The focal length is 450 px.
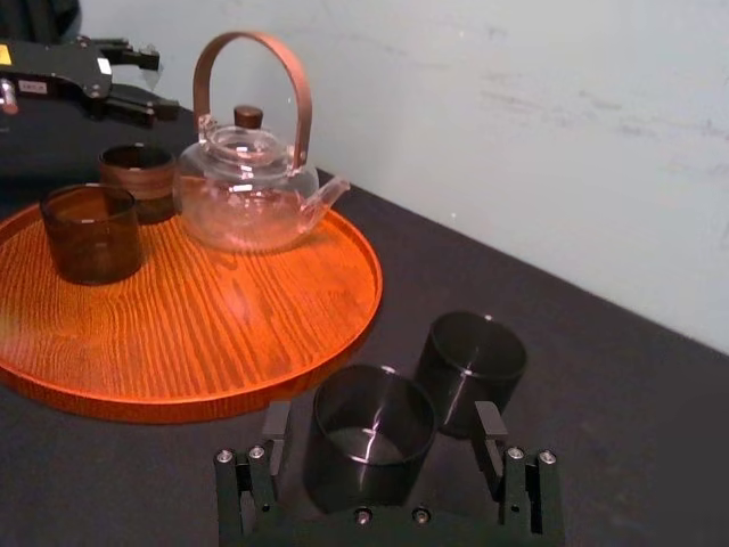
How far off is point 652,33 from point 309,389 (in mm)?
414

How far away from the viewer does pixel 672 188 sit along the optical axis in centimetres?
41.7

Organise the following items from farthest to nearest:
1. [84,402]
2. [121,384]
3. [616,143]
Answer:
[616,143] > [121,384] > [84,402]

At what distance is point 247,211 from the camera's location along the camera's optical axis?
40.3cm

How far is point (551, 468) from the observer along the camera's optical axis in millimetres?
149

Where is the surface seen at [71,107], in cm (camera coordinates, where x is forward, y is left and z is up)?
(70.5, 47.0, 27.4)

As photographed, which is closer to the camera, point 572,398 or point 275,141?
point 572,398

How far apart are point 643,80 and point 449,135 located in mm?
198

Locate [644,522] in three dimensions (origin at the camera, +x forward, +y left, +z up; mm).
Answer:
(266, -166, -145)

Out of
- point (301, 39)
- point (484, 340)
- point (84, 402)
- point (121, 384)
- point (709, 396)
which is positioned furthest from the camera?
point (301, 39)

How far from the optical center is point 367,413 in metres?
0.284

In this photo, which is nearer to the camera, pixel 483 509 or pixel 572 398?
pixel 483 509

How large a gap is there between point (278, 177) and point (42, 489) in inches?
11.19

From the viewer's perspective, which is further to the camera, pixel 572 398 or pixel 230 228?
pixel 230 228

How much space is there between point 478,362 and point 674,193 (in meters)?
0.266

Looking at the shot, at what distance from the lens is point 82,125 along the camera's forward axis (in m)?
0.649

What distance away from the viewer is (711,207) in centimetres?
40.5

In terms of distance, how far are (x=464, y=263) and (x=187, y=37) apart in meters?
0.610

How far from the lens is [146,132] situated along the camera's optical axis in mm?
670

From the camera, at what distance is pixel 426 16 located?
49.3 cm

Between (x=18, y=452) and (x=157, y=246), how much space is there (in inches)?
8.50

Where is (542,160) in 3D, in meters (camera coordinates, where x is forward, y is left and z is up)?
(0.476, -0.187, 0.128)

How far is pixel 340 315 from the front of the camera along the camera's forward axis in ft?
1.234
